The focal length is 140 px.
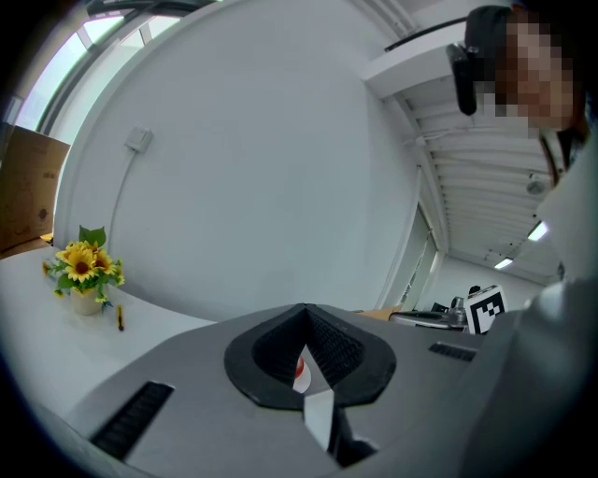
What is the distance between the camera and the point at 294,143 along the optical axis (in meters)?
0.55

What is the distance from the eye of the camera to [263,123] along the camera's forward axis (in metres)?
0.47

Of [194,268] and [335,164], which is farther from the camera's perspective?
[335,164]

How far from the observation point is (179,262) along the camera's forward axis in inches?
16.98

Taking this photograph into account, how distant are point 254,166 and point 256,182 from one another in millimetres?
64

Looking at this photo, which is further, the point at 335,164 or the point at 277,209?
the point at 335,164

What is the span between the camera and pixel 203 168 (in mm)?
414

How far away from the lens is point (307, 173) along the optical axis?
0.61m

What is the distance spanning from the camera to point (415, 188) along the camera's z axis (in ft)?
4.02

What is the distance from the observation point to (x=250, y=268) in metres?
0.57

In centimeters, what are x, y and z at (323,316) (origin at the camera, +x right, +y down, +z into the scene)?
(1.6, 5.2, 8.7)

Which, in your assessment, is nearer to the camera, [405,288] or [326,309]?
[326,309]

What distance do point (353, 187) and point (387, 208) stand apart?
43.4 centimetres

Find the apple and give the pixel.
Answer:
[299, 367]

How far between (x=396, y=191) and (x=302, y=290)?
1.09m

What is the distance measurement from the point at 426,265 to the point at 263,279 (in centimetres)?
378.7

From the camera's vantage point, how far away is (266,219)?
1.866 feet

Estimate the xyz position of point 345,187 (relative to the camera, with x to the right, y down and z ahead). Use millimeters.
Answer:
(247, -288, 735)
